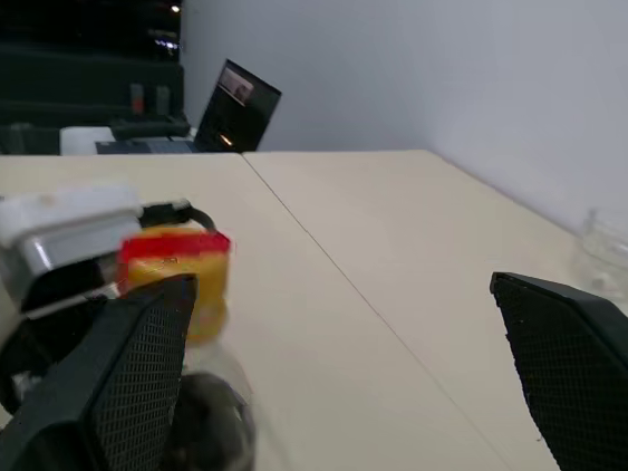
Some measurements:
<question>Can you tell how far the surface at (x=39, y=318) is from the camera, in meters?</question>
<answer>0.16 m</answer>
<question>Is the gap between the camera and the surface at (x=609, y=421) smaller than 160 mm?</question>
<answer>yes</answer>
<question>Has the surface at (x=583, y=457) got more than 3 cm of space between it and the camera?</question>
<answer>yes</answer>
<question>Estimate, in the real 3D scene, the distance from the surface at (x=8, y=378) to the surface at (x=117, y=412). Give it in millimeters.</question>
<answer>148 mm</answer>
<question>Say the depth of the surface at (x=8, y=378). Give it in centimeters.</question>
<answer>17 cm</answer>
